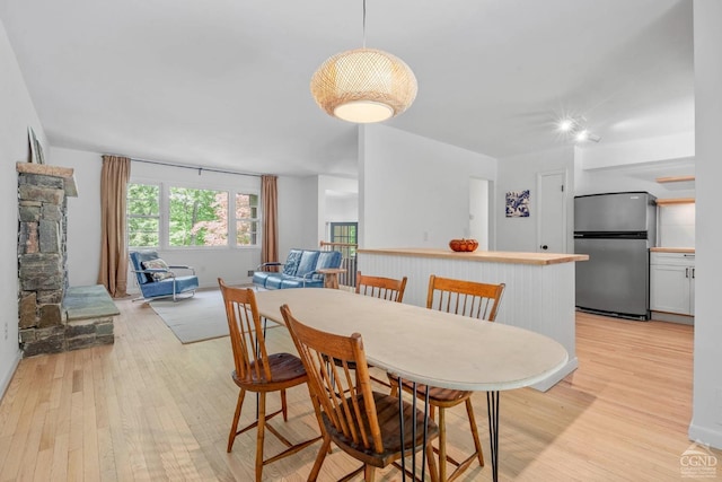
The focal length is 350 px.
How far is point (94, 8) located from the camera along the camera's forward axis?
2.14m

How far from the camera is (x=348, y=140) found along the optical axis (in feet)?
16.7

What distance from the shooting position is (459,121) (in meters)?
4.13

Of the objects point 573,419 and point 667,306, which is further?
point 667,306

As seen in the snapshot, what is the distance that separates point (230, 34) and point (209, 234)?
550 centimetres

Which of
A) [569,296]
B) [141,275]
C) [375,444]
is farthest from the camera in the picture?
[141,275]

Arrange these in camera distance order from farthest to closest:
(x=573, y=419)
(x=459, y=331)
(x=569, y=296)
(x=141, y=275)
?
1. (x=141, y=275)
2. (x=569, y=296)
3. (x=573, y=419)
4. (x=459, y=331)

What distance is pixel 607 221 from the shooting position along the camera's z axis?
15.6ft

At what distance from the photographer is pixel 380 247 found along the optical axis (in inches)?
172

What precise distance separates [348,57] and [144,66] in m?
2.22

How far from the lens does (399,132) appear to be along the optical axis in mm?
4508

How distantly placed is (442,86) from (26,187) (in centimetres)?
375

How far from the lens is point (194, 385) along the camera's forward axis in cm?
255

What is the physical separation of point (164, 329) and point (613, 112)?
5.48m

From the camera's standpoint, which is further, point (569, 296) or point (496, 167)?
point (496, 167)

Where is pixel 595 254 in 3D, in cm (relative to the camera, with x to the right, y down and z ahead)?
(321, 19, 484)

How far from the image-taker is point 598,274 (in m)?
4.82

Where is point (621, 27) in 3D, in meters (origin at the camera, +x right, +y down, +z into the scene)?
(1.67, -1.37, 2.27)

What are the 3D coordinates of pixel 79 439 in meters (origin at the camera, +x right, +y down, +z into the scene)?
(-1.50, 1.06, 1.89)

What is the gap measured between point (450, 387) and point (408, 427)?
0.38 metres

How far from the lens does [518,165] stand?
5.77m

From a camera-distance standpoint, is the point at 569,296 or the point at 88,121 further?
the point at 88,121

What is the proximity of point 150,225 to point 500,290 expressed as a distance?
6.66 m
